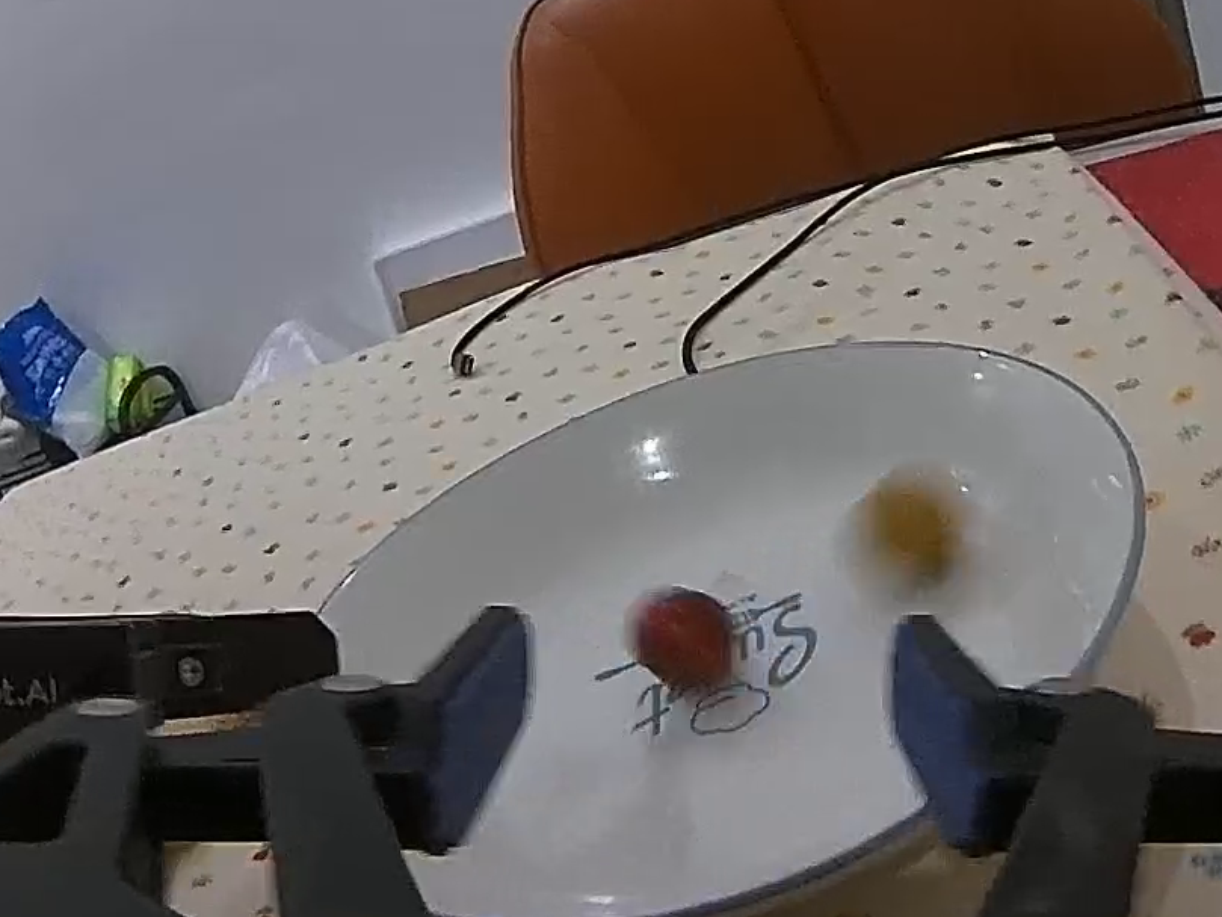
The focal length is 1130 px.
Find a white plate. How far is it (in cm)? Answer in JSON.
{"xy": [635, 808], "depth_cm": 23.0}
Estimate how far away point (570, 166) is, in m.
0.671
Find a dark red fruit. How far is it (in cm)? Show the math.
Location: (685, 645)
Edges: (630, 641), (734, 641)
Size in the image = 734 - 630 = 104 px
Real size ≈ 2.4 cm
Depth = focal length * real size / size in the image = 1130 * 2.4 / 104 = 26.1 cm
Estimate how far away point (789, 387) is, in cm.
32.8
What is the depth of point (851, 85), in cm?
76.0
